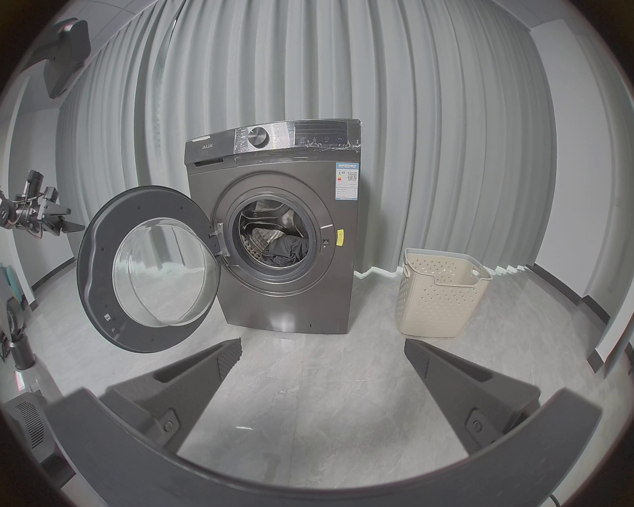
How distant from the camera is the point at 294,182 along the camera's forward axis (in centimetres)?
50.2

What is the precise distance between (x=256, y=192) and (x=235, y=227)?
16.2cm

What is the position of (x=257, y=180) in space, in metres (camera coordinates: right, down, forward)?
(-0.186, -0.228, 0.508)

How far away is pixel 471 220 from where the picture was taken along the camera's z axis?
1.011 meters

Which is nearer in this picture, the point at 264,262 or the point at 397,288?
the point at 264,262

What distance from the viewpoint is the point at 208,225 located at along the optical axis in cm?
52.9

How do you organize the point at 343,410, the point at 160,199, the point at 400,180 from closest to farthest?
the point at 160,199 < the point at 343,410 < the point at 400,180

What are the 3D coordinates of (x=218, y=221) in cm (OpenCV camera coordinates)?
(-35.3, -11.7, 57.5)

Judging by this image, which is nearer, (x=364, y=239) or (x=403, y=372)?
(x=403, y=372)

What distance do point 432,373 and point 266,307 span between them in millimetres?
721

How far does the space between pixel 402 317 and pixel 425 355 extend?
773 millimetres

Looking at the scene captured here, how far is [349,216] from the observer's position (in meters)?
0.528

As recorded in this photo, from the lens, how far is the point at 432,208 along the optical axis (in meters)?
1.051

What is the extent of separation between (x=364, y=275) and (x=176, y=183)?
1.567 meters

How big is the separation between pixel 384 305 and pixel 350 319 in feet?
0.768

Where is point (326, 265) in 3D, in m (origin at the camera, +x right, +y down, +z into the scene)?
(0.033, 0.041, 0.608)

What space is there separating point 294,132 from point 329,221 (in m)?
0.286

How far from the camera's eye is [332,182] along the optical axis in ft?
1.602

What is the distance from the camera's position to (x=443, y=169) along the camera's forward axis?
91.6cm

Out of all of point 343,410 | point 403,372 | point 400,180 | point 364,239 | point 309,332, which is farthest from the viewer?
point 364,239

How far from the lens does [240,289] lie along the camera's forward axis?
2.240 feet

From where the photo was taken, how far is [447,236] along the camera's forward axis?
111.1 centimetres

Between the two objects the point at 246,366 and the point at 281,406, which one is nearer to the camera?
the point at 281,406
